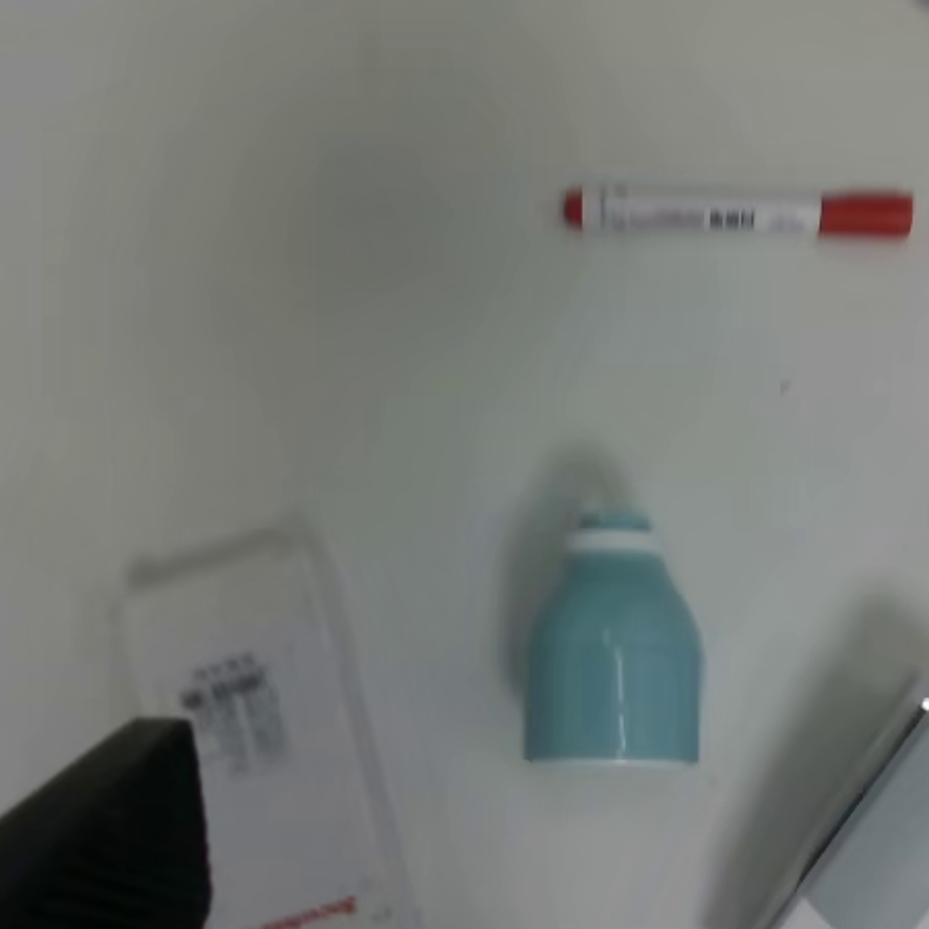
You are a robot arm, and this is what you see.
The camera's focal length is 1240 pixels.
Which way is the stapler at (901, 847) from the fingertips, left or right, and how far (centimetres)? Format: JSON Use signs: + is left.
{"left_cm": -9.3}
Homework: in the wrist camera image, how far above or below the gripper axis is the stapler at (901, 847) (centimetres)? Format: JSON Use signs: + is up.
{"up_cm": -17.8}
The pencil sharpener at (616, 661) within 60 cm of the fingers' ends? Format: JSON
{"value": true}
